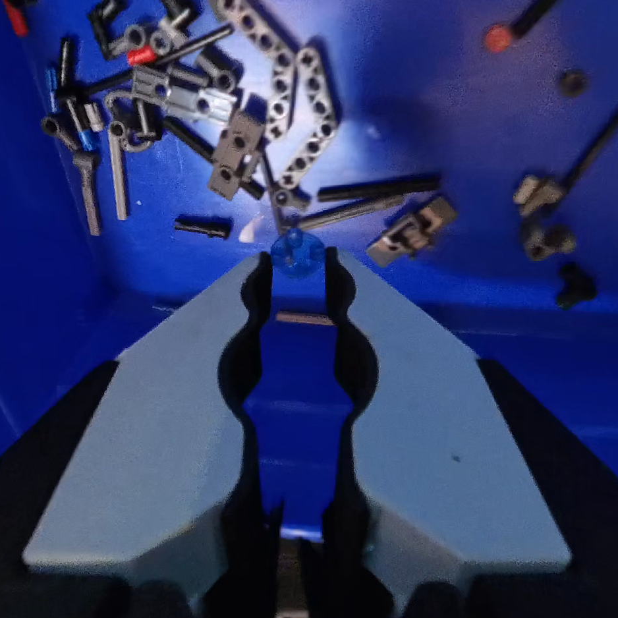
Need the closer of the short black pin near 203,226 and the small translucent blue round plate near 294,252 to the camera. I'd say the small translucent blue round plate.
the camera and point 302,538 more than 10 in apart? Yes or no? No.
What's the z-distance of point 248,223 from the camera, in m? I'd estimate 0.227 m.
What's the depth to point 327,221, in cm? 21.6 cm or so.
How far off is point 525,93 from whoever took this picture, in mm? I'd say 180 mm.
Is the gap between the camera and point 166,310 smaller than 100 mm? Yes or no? No.
